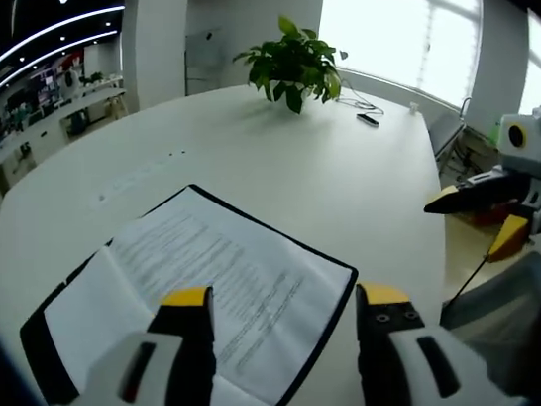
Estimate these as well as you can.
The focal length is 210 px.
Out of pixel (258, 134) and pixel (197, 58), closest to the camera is pixel (258, 134).
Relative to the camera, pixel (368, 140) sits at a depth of 60.5 centimetres.
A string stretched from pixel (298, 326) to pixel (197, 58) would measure 358.5 centimetres.
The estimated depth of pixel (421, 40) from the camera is 118.1 centimetres.
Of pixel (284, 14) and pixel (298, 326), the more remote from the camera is pixel (284, 14).
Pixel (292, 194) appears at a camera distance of 37.1 centimetres.
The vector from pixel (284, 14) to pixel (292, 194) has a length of 258.3 centimetres.
